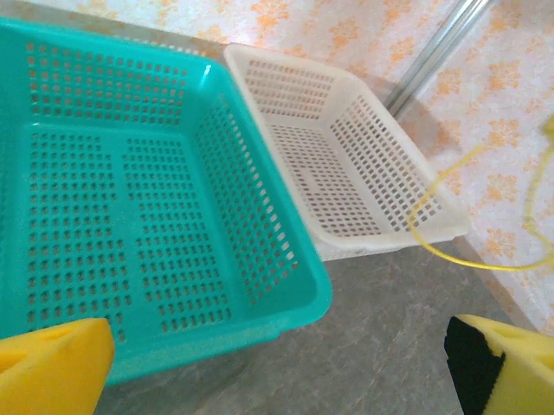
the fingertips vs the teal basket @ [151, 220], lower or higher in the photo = lower
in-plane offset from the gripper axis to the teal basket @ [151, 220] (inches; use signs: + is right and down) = (-5.4, 3.9)
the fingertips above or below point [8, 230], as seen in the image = below
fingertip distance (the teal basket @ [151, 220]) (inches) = 12.1
